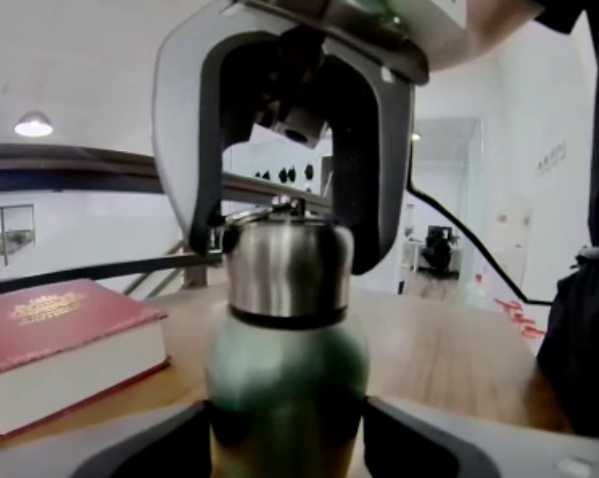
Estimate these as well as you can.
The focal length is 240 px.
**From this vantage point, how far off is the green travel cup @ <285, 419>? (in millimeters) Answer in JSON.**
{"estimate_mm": 75}

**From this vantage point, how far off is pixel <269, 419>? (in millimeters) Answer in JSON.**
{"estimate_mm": 75}

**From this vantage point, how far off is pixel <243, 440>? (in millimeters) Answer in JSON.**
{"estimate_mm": 78}

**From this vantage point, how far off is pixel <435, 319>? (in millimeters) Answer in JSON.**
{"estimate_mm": 342}

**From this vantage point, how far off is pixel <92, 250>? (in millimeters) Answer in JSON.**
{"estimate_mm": 1529}

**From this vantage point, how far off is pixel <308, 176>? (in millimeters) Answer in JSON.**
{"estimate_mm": 3469}

